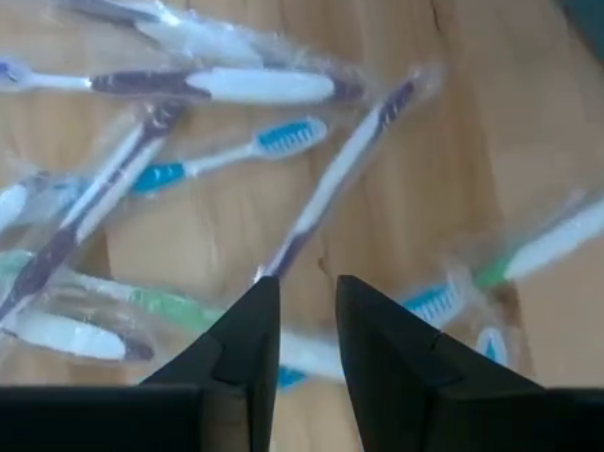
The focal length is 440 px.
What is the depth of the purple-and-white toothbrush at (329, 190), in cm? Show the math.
Physical size ≈ 12.2 cm
Edge pixels: (256, 277), (434, 66)
Apparent size = √((434 − 256)² + (277 − 66)²) = 276 px
Depth = focal length × physical size ÷ apparent size = 440 × 12.2 ÷ 276 = 19.4 cm
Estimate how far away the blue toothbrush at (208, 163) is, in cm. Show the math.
Physical size ≈ 9.1 cm
Edge pixels: (132, 188), (327, 126)
Apparent size = √((327 − 132)² + (188 − 126)²) = 205 px
Depth = focal length × physical size ÷ apparent size = 440 × 9.1 ÷ 205 = 19.5 cm
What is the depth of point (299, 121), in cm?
18.2
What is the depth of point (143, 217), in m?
0.202
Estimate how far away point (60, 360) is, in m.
0.200
